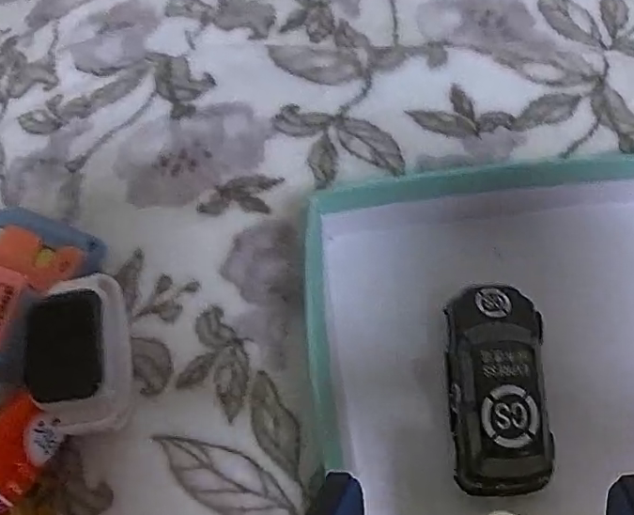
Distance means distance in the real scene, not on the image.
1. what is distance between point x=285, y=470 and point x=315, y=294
2.5 inches
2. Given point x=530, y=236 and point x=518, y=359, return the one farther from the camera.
Point x=530, y=236
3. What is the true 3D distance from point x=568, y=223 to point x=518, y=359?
3.1 inches
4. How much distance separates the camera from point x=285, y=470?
7.7 inches
